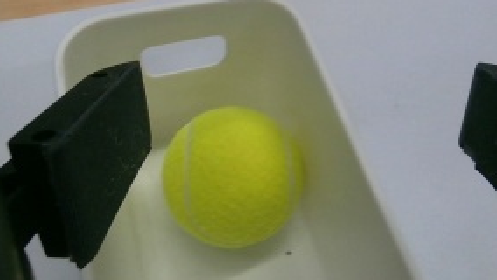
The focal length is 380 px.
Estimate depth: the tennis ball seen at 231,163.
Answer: 0.177 m.
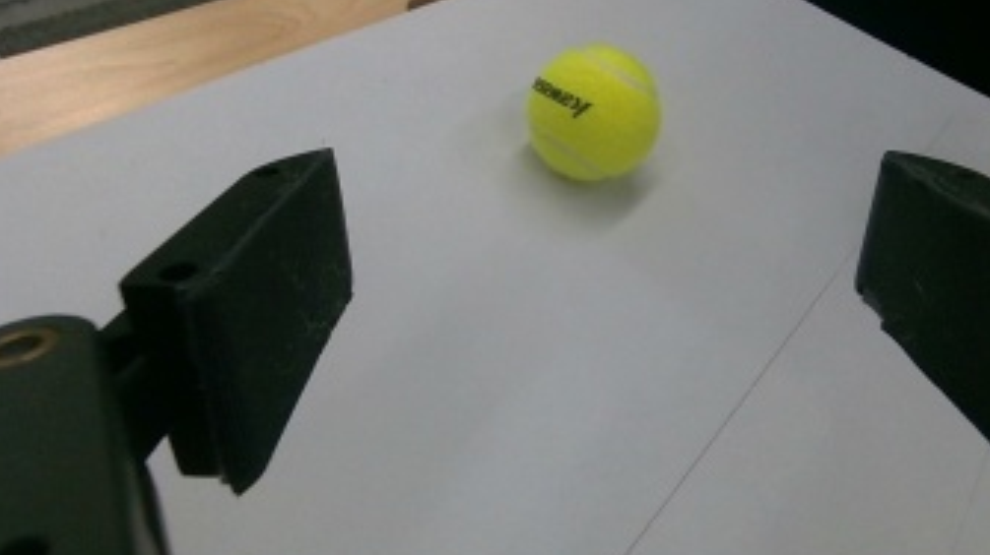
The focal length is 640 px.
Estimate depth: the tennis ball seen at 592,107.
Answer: 0.290 m.
